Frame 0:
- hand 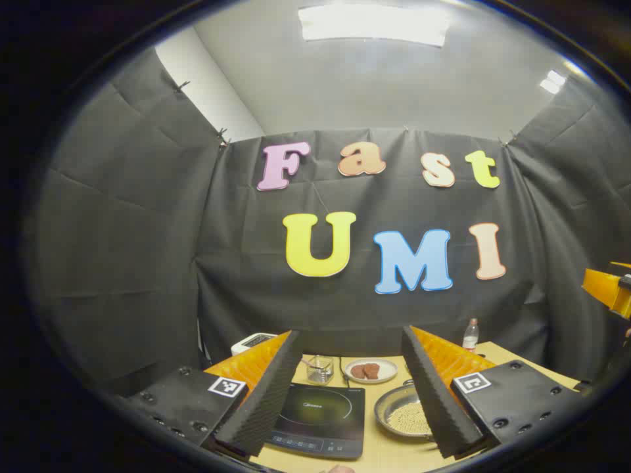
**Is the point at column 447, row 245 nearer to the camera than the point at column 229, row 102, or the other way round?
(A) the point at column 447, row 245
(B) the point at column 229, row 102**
A

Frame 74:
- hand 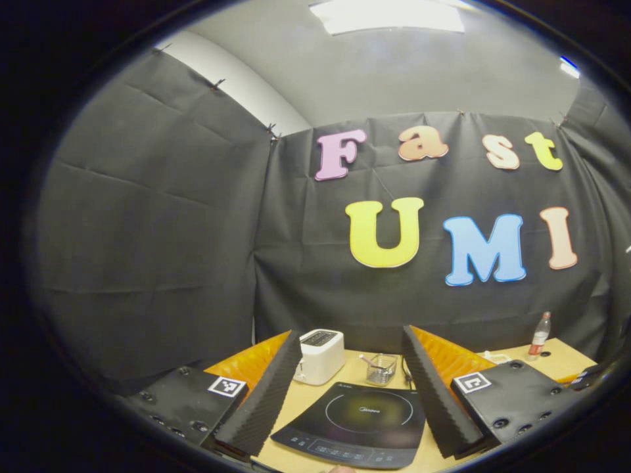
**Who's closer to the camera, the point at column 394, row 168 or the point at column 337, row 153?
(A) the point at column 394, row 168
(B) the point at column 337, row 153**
A

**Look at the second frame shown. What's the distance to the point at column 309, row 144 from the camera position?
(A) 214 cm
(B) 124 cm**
B

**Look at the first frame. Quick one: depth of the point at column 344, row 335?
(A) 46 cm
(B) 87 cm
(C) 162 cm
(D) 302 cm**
B

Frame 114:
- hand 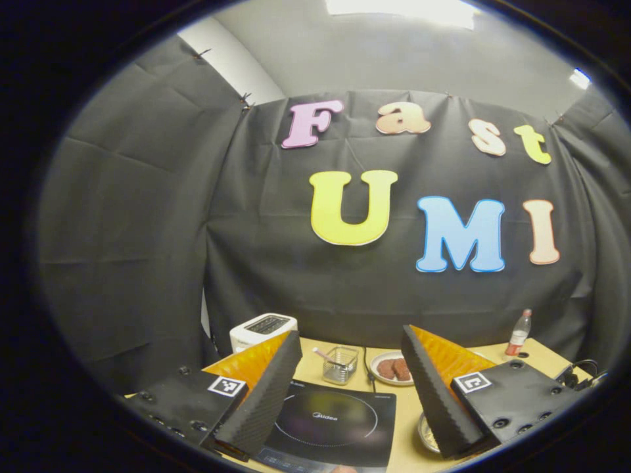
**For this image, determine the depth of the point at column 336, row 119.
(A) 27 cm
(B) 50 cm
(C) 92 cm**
C

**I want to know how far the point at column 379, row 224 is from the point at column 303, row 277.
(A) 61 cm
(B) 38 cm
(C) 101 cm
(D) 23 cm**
B

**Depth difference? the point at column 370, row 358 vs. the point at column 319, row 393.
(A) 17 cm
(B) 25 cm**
B

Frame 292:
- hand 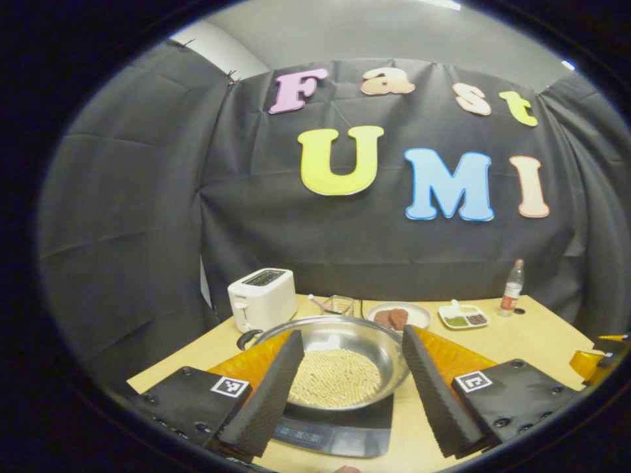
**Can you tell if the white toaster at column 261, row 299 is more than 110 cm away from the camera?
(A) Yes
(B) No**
B

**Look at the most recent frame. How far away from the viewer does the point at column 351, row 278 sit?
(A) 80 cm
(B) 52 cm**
A

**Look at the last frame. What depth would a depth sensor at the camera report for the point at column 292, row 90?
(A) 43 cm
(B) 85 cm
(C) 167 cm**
B

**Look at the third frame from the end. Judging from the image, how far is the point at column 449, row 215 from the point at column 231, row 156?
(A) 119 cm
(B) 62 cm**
A

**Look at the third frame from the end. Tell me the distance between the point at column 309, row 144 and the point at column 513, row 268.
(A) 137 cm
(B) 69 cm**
A

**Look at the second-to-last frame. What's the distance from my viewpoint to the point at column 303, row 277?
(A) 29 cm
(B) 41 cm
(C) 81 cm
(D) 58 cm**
C

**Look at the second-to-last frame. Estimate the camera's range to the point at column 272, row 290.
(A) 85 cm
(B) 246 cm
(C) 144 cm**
A

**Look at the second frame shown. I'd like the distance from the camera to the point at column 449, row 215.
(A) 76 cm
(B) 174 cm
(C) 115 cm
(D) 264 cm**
A

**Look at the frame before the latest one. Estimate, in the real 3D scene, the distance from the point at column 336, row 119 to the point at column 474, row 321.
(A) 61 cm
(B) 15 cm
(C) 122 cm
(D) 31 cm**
C

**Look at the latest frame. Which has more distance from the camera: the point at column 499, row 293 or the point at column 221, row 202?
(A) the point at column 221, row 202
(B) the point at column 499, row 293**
A

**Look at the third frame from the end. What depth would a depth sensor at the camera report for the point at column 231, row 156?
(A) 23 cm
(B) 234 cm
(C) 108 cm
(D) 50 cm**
C

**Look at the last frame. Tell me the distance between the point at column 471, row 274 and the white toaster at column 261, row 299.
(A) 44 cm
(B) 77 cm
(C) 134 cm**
B

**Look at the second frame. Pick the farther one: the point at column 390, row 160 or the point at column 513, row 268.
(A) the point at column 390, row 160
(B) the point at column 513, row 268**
A

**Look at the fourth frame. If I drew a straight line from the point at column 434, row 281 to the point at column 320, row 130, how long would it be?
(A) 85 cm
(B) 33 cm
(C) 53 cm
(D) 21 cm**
A

